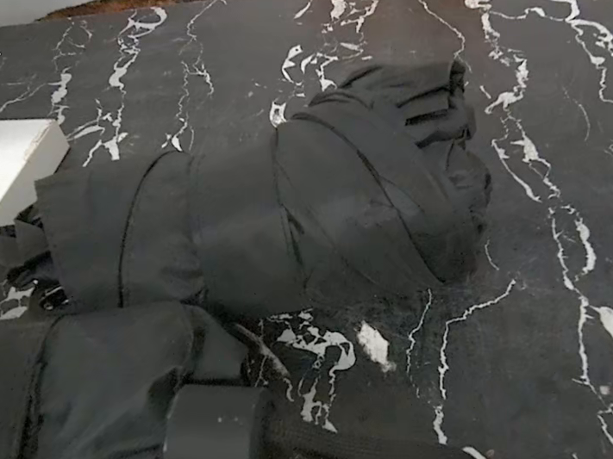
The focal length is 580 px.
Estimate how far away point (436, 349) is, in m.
0.21
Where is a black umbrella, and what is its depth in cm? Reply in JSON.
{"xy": [338, 213], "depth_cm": 18.5}
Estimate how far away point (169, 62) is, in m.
0.34
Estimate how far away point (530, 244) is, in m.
0.23
